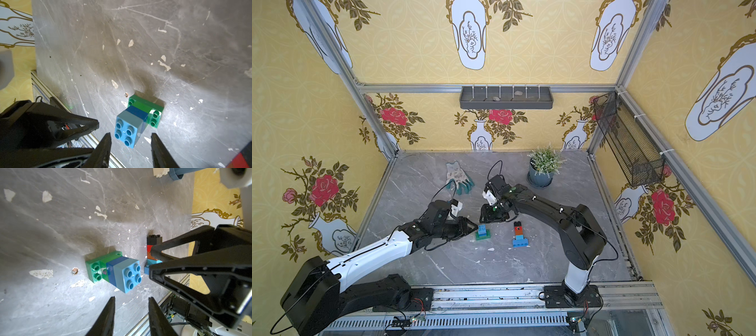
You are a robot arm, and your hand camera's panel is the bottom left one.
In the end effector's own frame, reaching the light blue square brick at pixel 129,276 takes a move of 0.2 cm to the left, 0.6 cm up and 2.8 cm forward.
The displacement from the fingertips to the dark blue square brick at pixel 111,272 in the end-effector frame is 2.6 cm to the left, 0.2 cm up and 4.1 cm forward.
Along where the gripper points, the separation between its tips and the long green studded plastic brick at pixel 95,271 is 5.3 cm.
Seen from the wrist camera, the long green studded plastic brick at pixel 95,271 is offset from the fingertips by 5.4 cm to the left.
